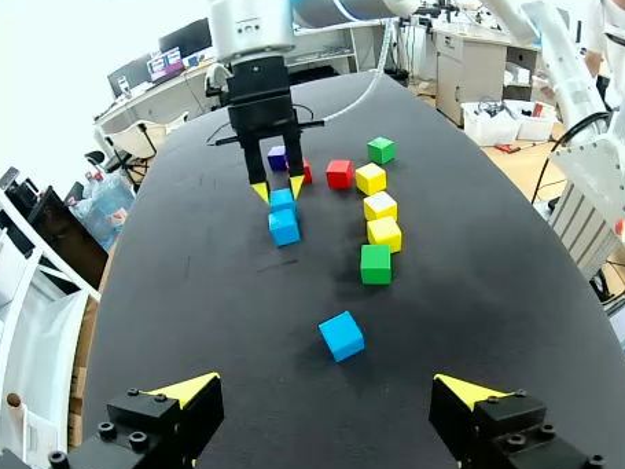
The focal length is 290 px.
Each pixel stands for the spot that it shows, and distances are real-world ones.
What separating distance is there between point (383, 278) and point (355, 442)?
16.3cm

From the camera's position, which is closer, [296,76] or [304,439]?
[304,439]

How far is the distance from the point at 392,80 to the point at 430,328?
2.352ft

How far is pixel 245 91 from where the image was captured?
0.964ft

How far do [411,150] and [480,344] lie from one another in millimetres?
339

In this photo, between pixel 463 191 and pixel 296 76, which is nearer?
pixel 463 191

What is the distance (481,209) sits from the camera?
342 millimetres

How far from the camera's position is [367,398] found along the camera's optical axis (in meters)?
0.220

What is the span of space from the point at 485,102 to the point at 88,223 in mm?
3035

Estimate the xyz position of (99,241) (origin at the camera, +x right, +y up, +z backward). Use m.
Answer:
(-1.555, 0.009, -1.701)

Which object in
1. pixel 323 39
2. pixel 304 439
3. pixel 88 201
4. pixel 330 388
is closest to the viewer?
pixel 304 439

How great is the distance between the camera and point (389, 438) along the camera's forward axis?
0.191m

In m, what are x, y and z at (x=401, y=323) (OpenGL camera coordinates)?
(0.087, -0.085, -0.262)

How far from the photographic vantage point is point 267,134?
338 millimetres

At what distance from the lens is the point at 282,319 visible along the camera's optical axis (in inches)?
11.53

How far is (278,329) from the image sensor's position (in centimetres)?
28.5

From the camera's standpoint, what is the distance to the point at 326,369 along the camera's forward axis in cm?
24.7

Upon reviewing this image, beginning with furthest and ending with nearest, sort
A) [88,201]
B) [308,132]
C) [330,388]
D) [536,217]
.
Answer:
[88,201], [308,132], [536,217], [330,388]

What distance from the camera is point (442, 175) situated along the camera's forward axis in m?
0.403

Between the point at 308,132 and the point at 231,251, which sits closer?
the point at 231,251

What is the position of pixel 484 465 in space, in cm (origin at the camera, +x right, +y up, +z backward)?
(5.1, -6.7, -5.4)

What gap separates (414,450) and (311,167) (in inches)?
16.59

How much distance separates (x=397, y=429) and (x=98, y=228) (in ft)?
7.351
